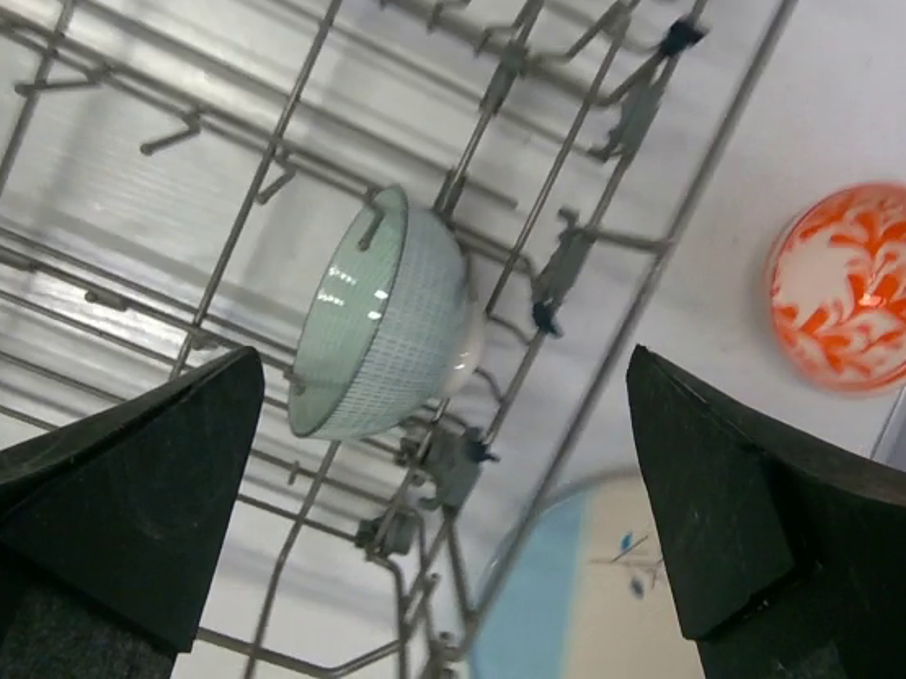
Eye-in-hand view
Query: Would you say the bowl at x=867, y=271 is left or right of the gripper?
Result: right
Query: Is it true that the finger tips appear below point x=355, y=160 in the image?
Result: yes
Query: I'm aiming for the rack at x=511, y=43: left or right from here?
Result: right
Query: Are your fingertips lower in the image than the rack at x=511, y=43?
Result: yes
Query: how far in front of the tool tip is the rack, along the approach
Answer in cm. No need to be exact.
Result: 22 cm
